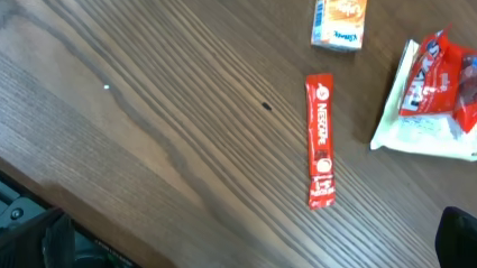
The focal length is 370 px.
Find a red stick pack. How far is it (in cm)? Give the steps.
Pixel: (320, 82)
Opposite edges: (319, 74), (321, 206)
Size in pixels = √((321 − 319)² + (206 − 74)²) = 132 px
True size ≈ 15.5 cm
Distance from the camera = focal length × true size ÷ size in pixels = 370 × 15.5 ÷ 132 = 43.4 cm
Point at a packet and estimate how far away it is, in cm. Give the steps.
Pixel: (340, 7)
Opposite edges: (316, 10), (364, 16)
Size in pixels = √((364 − 316)² + (16 − 10)²) = 48 px
True size ≈ 5.4 cm
Distance from the camera = focal length × true size ÷ size in pixels = 370 × 5.4 ÷ 48 = 41.6 cm
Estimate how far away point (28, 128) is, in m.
0.34
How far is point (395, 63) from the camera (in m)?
0.45
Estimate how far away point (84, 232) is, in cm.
34.1
